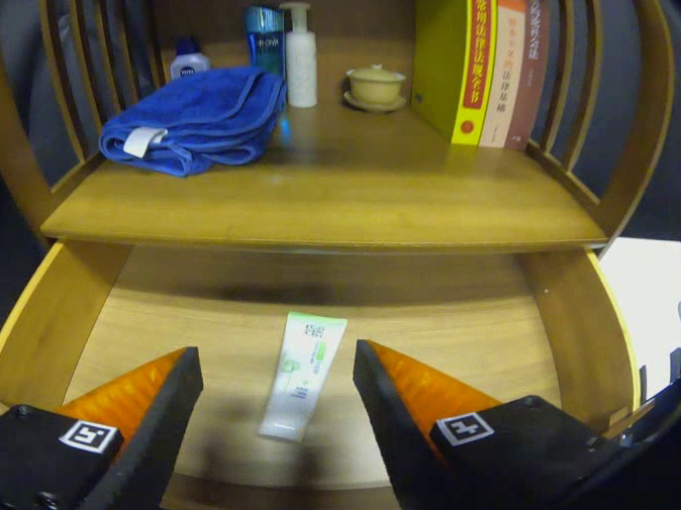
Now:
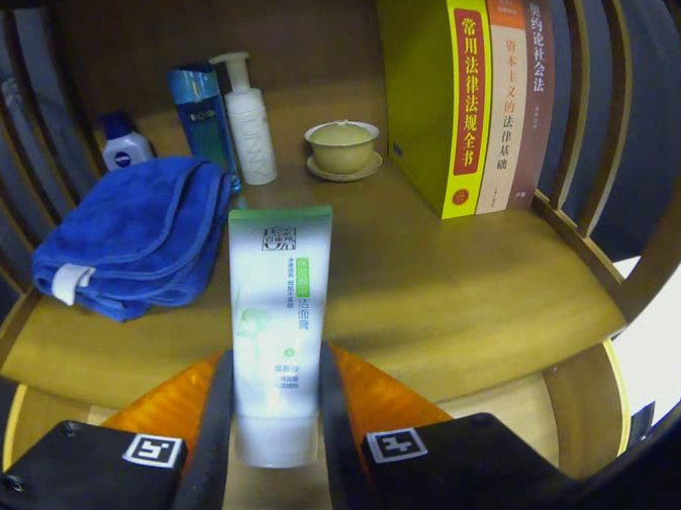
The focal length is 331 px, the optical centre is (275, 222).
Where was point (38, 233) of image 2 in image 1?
[108, 115]
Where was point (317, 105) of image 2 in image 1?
[358, 54]
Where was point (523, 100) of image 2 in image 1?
[520, 62]
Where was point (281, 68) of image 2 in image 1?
[332, 22]
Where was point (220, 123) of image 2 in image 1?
[280, 52]
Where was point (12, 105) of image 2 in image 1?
[111, 15]
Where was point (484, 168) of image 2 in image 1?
[487, 107]
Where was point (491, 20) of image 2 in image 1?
[499, 3]
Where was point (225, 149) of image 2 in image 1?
[281, 72]
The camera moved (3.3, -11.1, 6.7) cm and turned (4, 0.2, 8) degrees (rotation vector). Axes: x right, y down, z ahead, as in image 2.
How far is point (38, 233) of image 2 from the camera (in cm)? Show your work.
Match in image 1: (108, 115)
Lens distortion: too large to triangulate
Estimated depth ≈ 30.0 cm
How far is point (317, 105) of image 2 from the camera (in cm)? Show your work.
Match in image 1: (358, 54)
Lens distortion: too large to triangulate
Estimated depth ≈ 39.4 cm
